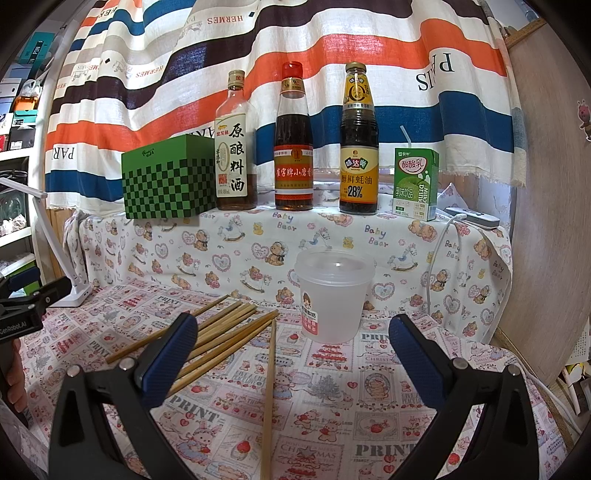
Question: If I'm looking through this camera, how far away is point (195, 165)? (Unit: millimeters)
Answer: ~316 mm

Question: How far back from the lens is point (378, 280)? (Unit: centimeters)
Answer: ~32.0 cm

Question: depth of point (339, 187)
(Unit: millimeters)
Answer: ~410 mm

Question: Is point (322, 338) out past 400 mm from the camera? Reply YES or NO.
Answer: NO

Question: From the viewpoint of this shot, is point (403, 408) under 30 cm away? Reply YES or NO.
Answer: YES

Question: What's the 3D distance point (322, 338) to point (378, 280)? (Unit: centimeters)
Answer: ~12.6 cm

